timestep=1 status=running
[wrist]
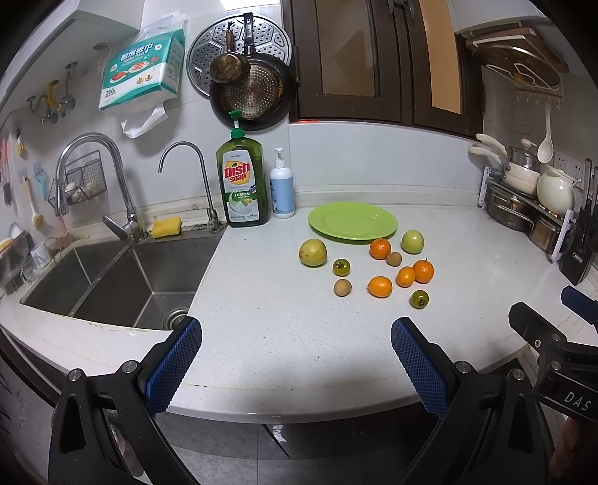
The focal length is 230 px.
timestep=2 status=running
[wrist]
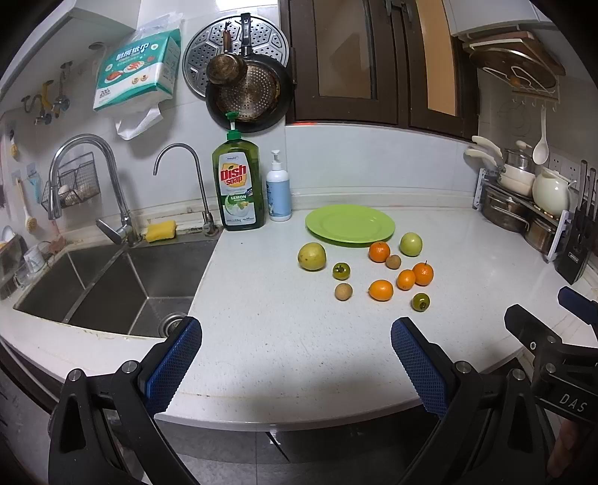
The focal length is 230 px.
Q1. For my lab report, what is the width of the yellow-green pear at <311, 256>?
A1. 5.0 centimeters

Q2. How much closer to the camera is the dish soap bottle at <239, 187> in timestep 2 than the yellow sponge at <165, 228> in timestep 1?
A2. 8.9 centimeters

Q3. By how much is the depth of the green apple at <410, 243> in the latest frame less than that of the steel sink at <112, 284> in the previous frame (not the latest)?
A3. 6.6 centimeters

